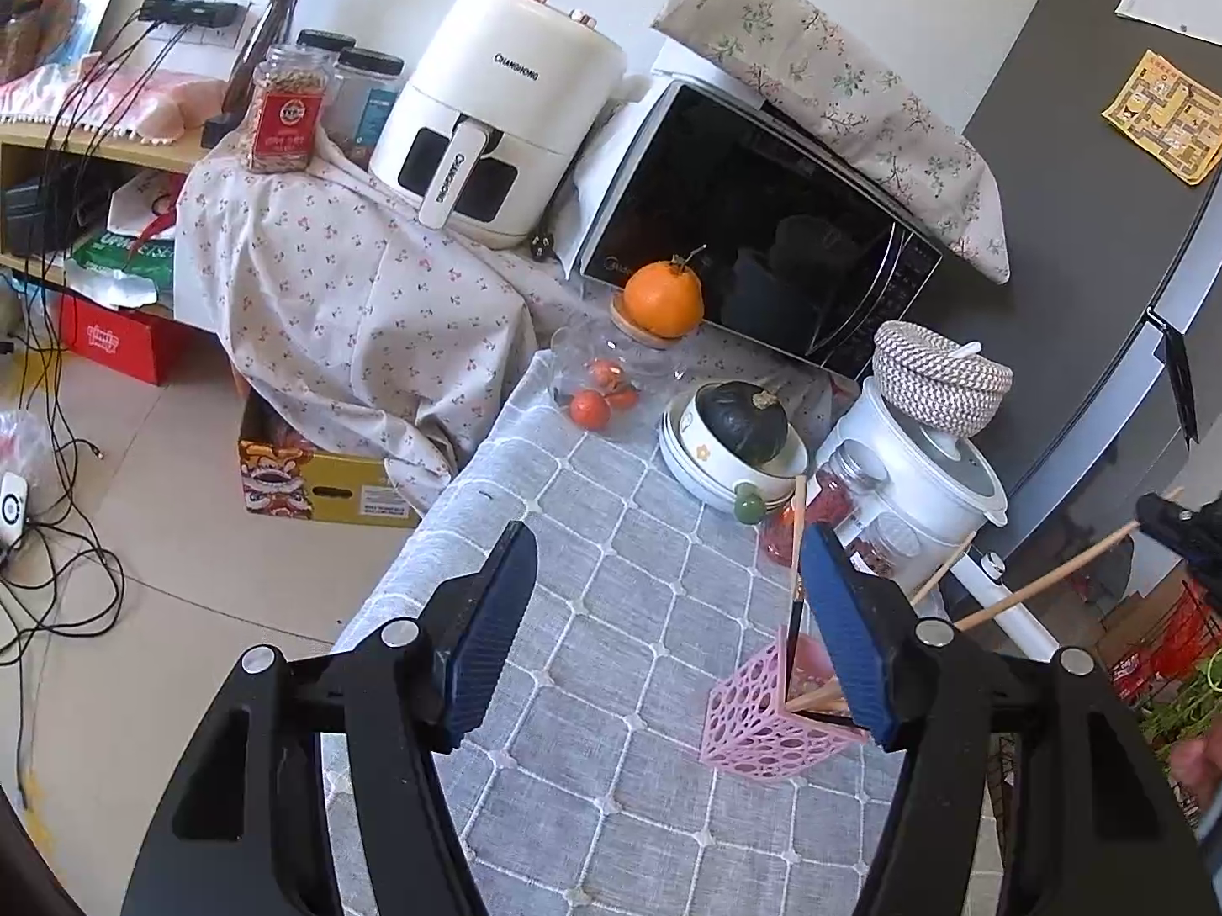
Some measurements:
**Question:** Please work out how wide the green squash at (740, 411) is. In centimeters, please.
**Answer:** about 10.5 centimeters

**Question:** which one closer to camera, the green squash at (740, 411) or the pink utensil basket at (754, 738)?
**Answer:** the pink utensil basket

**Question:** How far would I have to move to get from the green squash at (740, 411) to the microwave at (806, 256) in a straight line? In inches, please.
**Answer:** about 8.9 inches

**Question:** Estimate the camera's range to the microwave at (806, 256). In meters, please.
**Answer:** about 0.620 meters

